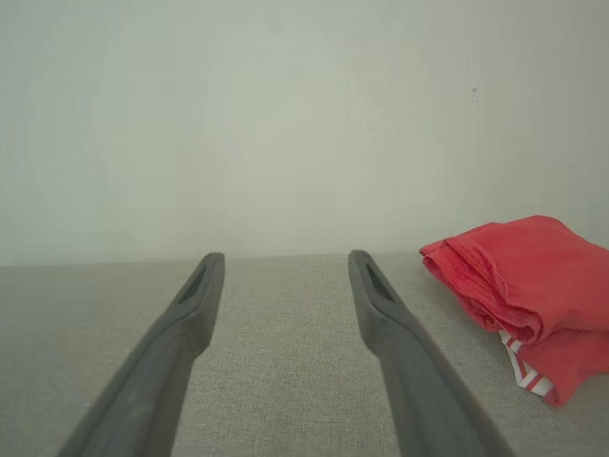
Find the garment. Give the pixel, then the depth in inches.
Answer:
556,298, 8.3 in
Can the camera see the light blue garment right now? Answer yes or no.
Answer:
no
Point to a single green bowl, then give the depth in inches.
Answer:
I don't see a single green bowl.
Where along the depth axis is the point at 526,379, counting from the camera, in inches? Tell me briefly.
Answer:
8.5 in or so.
